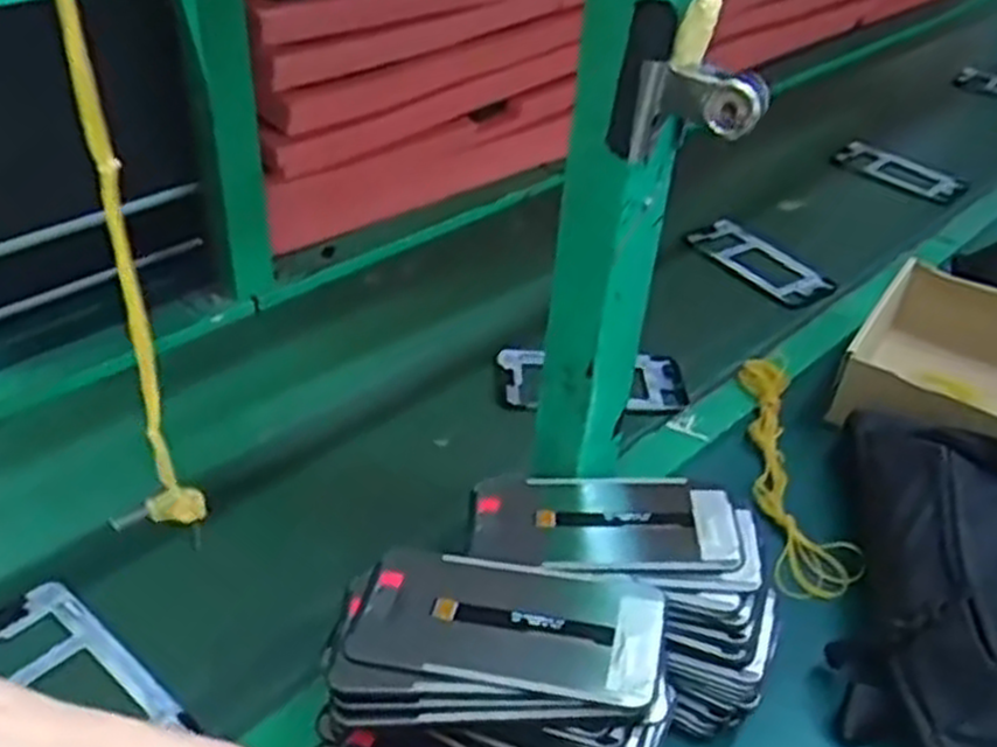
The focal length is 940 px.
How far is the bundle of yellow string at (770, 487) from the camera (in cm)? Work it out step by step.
Opposite edges: (762, 358), (827, 599)
Actual size: about 18.9 cm
Size in the image = sqrt((827 - 762)^2 + (599 - 358)^2) = 250 px
Distance = focal length * actual size / size in the image = 940 * 18.9 / 250 = 71.1 cm
